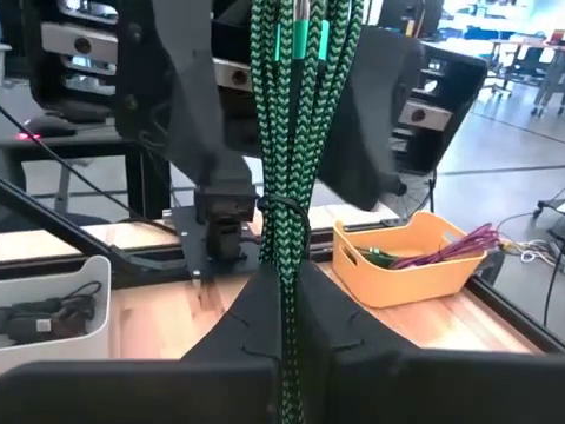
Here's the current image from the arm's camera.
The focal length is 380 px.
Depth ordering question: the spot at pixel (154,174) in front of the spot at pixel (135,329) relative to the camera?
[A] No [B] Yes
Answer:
A
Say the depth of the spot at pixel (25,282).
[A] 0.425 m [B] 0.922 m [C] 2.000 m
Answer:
A
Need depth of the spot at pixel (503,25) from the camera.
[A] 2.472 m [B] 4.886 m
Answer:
B
